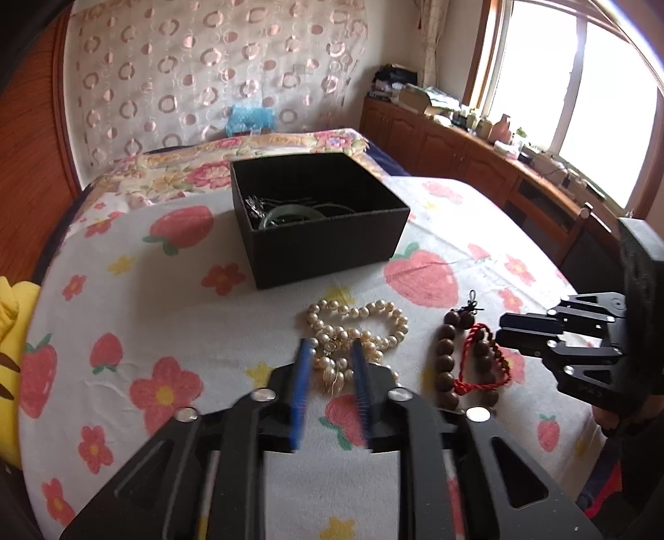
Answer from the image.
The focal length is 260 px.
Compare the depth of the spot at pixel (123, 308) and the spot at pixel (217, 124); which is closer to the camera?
spot at pixel (123, 308)

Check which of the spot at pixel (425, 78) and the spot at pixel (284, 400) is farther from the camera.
spot at pixel (425, 78)

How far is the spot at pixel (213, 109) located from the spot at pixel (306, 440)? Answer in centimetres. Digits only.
210.0

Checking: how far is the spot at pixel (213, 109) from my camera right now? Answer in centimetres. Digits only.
143.8

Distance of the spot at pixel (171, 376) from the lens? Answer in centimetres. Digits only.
13.4

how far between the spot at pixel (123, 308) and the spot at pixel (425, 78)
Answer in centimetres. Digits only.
229.9

